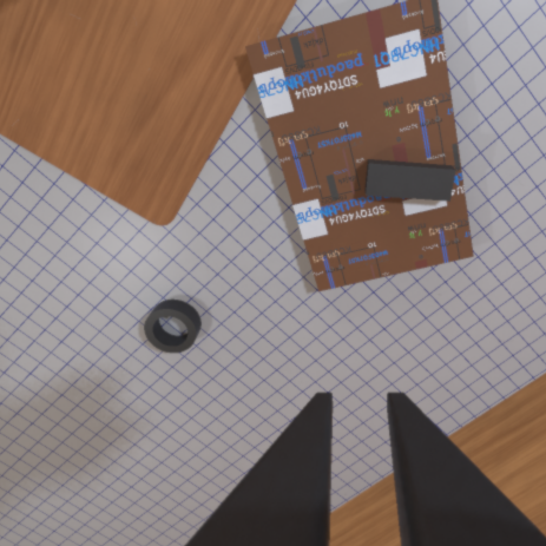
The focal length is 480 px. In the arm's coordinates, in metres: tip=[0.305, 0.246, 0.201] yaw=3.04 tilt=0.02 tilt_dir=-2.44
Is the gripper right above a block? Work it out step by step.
Block: pixel (409, 179)
Where the gripper would land: (344, 173)
Error right in the picture ≈ 0.048 m
Error up in the picture ≈ -0.001 m
Picture right, in the arm's axes = (cos(yaw), sin(yaw)) = (cos(3.04), sin(3.04)) = (-0.995, 0.101)
Picture up, in the arm's axes = (-sin(yaw), cos(yaw)) = (-0.101, -0.995)
Move = error right * picture right + error up * picture up = 0.048 * (-0.995, 0.101) + (-0.001) * (-0.101, -0.995) = (-0.048, 0.006) m
New position = tip + move = (0.305, 0.246) + (-0.048, 0.006) = (0.257, 0.252) m
Length of the move = sqrt((-0.048)^2 + 0.006^2) = 0.048 m
Lined up (within 0.02 m)? 0.048 >= 0.02, so no
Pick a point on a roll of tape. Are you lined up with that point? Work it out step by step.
Roll of tape: pixel (169, 339)
Where the gripper would land: (344, 173)
Error right in the picture ≈ -0.167 m
Error up in the picture ≈ -0.159 m
Picture right, in the arm's axes = (cos(yaw), sin(yaw)) = (cos(3.04), sin(3.04)) = (-0.995, 0.101)
Picture up, in the arm's axes = (-sin(yaw), cos(yaw)) = (-0.101, -0.995)
Move = error right * picture right + error up * picture up = -0.167 * (-0.995, 0.101) + (-0.159) * (-0.101, -0.995) = (0.182, 0.141) m
New position = tip + move = (0.305, 0.246) + (0.182, 0.141) = (0.487, 0.387) m
Length of the move = sqrt(0.182^2 + 0.141^2) = 0.230 m
Lined up (within 0.02 m)? 0.230 >= 0.02, so no
